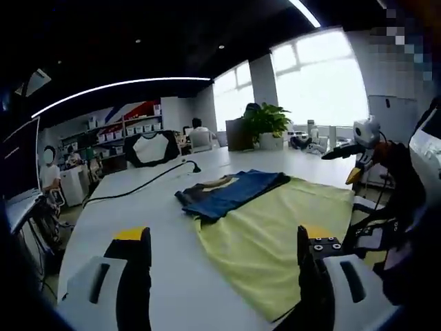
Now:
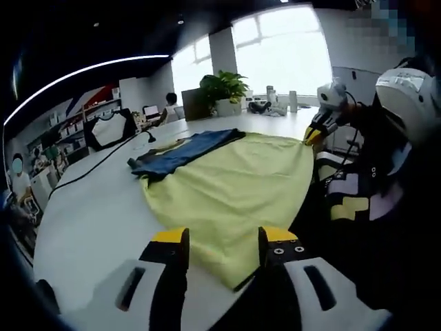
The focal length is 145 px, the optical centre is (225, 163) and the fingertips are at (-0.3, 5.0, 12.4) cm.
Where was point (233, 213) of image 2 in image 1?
[279, 265]
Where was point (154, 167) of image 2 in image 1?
[205, 207]
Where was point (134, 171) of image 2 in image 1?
[184, 208]
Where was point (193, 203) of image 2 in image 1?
[246, 252]
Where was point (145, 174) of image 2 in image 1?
[197, 215]
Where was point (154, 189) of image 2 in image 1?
[207, 233]
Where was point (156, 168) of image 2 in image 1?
[206, 209]
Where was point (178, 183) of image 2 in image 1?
[230, 229]
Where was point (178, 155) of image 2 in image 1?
[227, 197]
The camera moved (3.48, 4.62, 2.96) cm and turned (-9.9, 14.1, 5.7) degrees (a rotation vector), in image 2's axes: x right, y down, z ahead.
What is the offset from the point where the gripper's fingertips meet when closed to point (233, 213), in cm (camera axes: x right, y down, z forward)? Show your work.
In image 1: (279, 265)
Lens distortion: too large to triangulate
Depth by eye ≈ 15.5 cm
Right of the camera ≈ 0.8 cm
Down from the camera ≈ 5.6 cm
From the fingertips = (right, down, depth) - fingertips = (0.8, 5.6, 15.5) - (-0.3, 5.0, 12.4) = (1.1, 0.6, 3.1) cm
Is that point where the fingertips would close? no
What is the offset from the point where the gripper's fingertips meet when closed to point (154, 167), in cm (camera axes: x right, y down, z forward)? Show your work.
In image 1: (205, 207)
Lens distortion: too large to triangulate
Depth by eye ≈ 28.2 cm
Right of the camera ≈ -15.1 cm
Down from the camera ≈ 0.8 cm
From the fingertips = (right, down, depth) - fingertips = (-15.1, 0.8, 28.2) - (-0.3, 5.0, 12.4) = (-14.8, -4.2, 15.8) cm
Is that point where the fingertips would close? no
